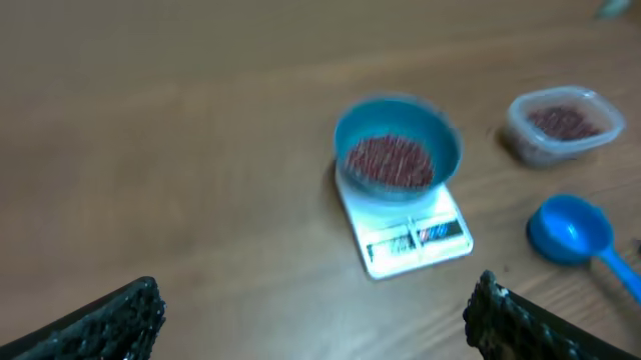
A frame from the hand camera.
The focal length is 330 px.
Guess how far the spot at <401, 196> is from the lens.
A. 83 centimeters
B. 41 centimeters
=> B.
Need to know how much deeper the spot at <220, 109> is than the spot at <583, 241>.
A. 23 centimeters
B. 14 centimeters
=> B.
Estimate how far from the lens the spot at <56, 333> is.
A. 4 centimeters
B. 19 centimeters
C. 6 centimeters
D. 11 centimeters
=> C.
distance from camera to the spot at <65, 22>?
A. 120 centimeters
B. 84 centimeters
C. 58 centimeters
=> C.
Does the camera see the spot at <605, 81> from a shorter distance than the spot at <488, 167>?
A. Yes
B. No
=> B.
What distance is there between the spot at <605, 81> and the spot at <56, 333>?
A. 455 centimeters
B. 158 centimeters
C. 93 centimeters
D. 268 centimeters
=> C.
